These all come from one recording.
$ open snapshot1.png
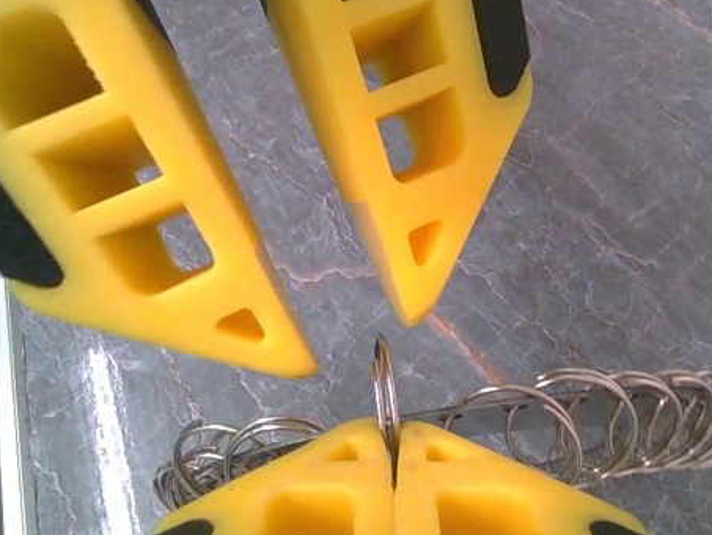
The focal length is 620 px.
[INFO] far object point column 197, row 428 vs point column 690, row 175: Point column 690, row 175
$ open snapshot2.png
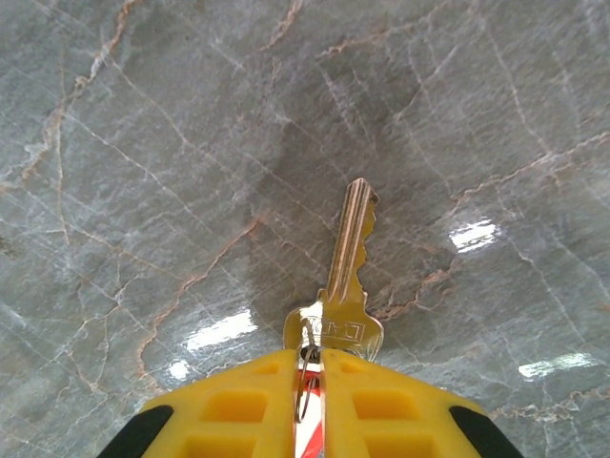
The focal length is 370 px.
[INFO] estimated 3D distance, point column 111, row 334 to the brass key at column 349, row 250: 2.9 in
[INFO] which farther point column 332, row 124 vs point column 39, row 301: Point column 39, row 301
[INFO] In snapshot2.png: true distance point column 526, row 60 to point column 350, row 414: 2.9 in
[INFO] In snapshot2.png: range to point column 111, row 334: 4.2 in
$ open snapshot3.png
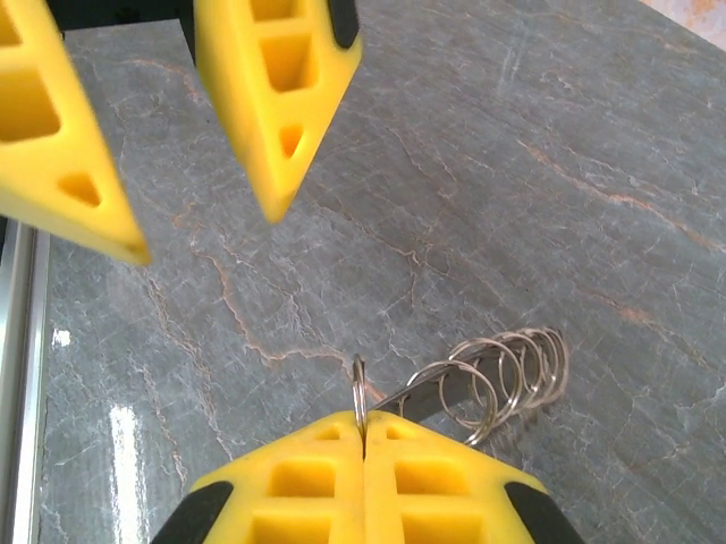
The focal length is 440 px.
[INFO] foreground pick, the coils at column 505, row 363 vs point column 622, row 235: The coils at column 505, row 363
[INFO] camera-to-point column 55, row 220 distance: 2.9 in
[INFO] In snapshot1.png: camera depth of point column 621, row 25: 13.8 in
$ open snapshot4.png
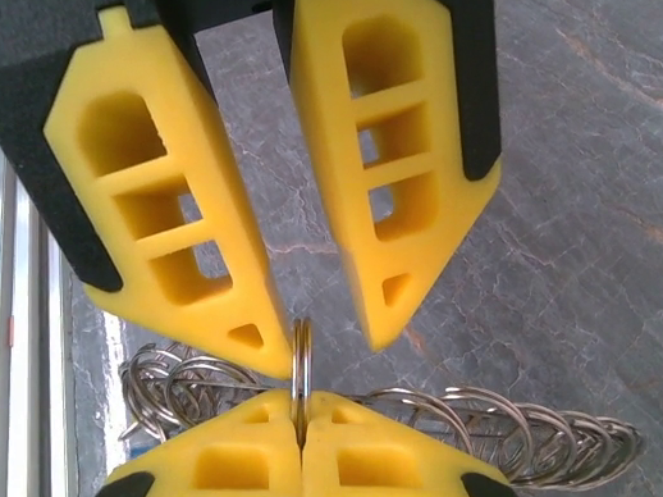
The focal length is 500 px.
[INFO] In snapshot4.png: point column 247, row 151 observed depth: 13.5 in
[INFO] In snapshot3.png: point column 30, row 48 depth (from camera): 2.7 in
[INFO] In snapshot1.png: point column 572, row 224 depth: 11.6 in
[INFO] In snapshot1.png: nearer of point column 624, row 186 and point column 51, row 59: Point column 51, row 59
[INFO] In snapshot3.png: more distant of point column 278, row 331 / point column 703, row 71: Point column 703, row 71
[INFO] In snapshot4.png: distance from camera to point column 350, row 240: 3.2 in
